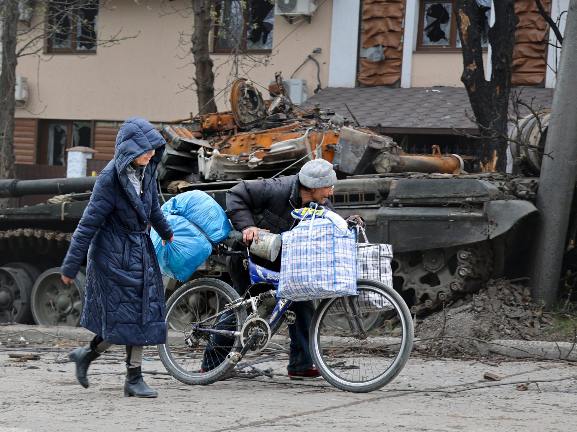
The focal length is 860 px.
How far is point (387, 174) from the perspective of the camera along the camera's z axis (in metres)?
8.52

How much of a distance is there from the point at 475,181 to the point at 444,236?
56cm

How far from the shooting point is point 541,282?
8.06 metres

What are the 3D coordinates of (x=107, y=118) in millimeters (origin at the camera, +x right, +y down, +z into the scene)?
(-3990, -2140, 18786)

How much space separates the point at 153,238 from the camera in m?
5.99

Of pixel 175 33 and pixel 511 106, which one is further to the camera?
pixel 175 33

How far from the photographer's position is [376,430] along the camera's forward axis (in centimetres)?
412

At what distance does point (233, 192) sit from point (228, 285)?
0.63m

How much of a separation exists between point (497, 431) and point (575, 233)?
5066 millimetres

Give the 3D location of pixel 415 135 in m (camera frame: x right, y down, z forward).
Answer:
(2.29, -1.46, 15.68)

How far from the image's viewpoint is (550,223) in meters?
7.99

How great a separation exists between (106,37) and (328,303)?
14653 millimetres

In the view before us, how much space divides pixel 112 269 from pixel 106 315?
283mm

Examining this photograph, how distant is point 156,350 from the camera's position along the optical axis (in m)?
8.13

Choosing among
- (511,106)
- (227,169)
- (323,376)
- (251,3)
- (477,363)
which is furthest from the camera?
(251,3)

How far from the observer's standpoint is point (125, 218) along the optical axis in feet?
17.3

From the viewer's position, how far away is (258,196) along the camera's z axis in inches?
229

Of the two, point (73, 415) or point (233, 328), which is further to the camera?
point (233, 328)

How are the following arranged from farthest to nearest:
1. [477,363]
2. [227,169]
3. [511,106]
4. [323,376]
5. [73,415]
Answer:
[511,106] → [227,169] → [477,363] → [323,376] → [73,415]

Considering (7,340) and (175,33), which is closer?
(7,340)

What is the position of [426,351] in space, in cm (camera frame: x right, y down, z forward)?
(120, 118, 753)

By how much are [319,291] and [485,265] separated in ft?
10.7

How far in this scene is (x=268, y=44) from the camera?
1761 centimetres
